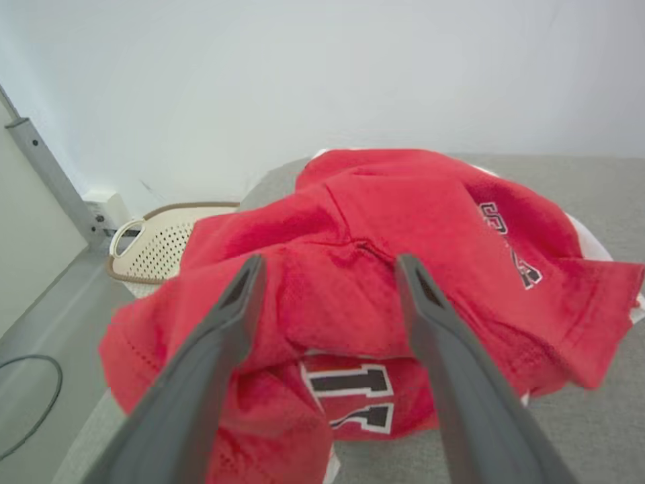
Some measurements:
Seen from the camera, the point at column 133, row 167 lies further off than the point at column 487, row 42 by about 24 centimeters.
Relative to the camera, the point at column 596, row 193 sits at a depth of 26 centimeters.
Checking the point at column 547, row 407 against the point at column 166, row 23, the farther from the camera turns out to be the point at column 166, row 23.
The distance from the camera to the point at column 145, row 92 is 56 centimeters.
